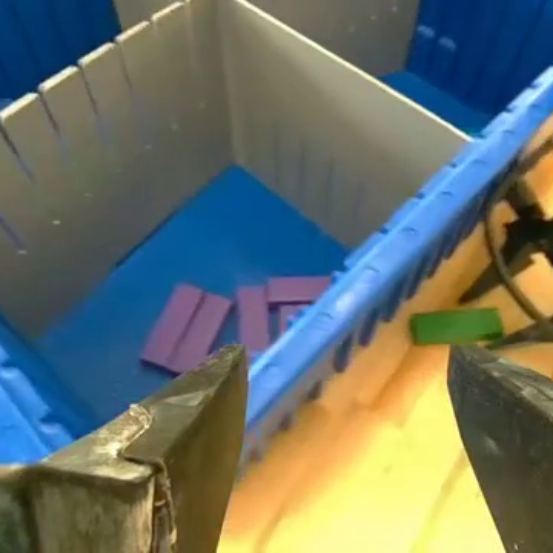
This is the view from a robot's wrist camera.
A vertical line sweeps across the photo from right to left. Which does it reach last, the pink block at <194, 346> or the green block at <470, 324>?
the pink block
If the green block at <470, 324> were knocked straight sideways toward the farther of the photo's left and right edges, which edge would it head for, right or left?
left
